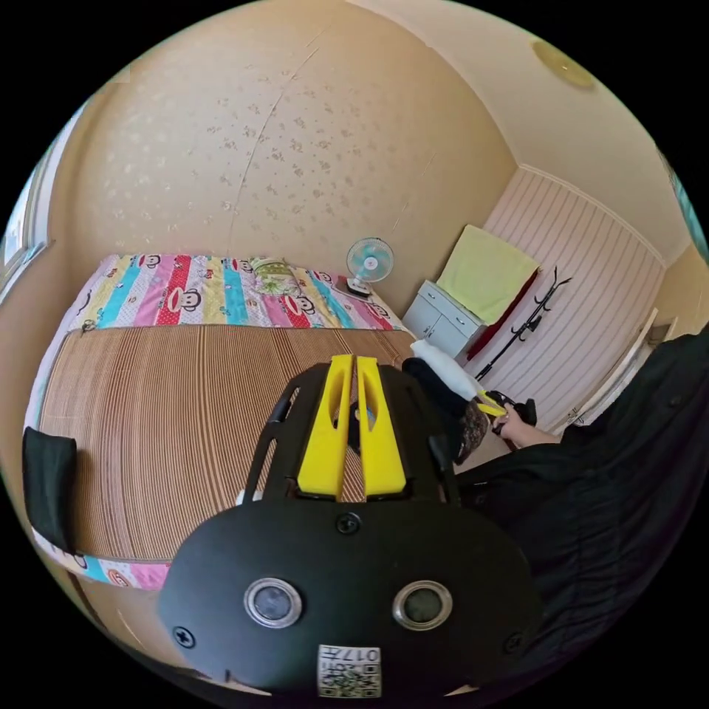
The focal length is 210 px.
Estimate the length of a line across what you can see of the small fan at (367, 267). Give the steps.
Real size ~ 39.2 cm
Edges: (347, 267), (391, 268)
Size in the image = sqrt((391 - 347)**2 + (268 - 267)**2) = 44 px
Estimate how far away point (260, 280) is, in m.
1.310
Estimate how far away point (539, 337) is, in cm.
204.0
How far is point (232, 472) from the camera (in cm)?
48.6
